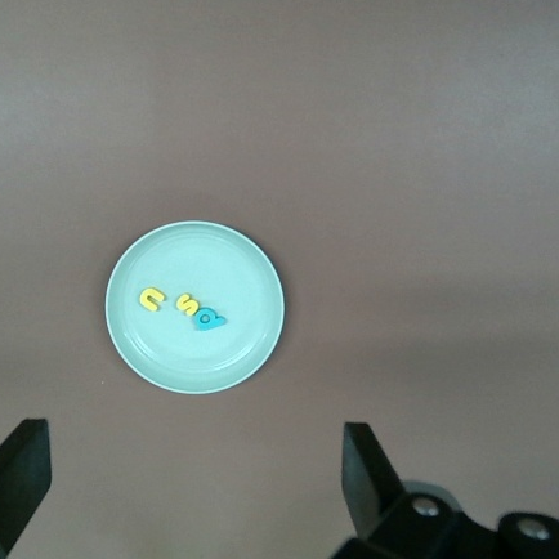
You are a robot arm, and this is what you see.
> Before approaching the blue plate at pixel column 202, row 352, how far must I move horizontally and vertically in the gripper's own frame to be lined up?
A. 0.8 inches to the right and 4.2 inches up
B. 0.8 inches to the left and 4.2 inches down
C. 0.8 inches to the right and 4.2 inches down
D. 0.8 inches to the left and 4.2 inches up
B.
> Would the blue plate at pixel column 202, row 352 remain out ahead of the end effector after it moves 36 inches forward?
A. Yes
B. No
B.
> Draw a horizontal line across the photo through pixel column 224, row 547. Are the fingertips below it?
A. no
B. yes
A.
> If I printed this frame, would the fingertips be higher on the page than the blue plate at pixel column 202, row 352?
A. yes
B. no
B.
